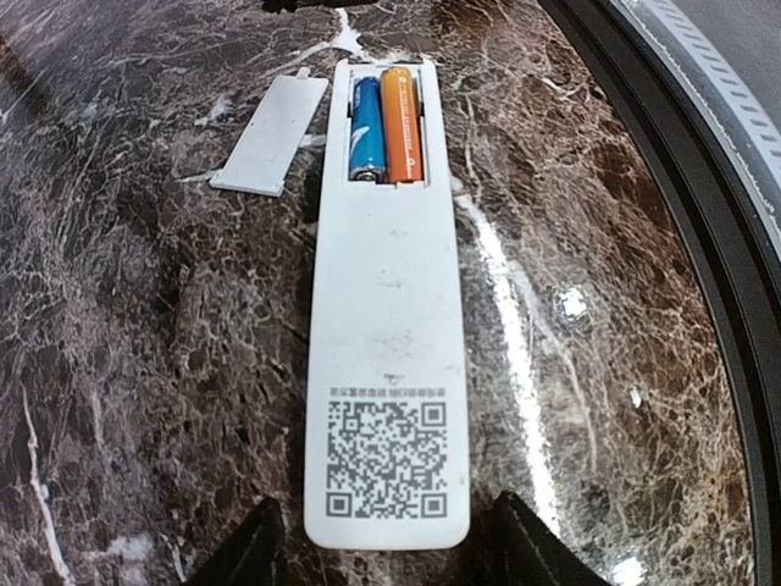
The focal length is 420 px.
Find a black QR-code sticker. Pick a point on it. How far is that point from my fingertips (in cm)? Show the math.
Where the fingertips would meet: pixel (390, 516), depth ≈ 9.2 cm
Black QR-code sticker: pixel (386, 446), depth ≈ 8.4 cm
Ahead = object depth - fingertip depth = 8.4 - 9.2 = -0.8 cm
Right of the fingertips ≈ -0.1 cm
Down from the fingertips ≈ -2.2 cm
Total distance = √(ahead² + right² + down²) = √((-0.8)² + (-0.1)² + (-2.2)²) = 2.3 cm
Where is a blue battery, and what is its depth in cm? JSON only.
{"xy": [367, 139], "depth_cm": 11.7}
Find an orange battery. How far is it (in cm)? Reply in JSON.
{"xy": [399, 104], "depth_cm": 11.9}
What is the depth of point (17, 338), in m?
0.116
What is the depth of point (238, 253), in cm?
12.6
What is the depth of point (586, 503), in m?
0.096
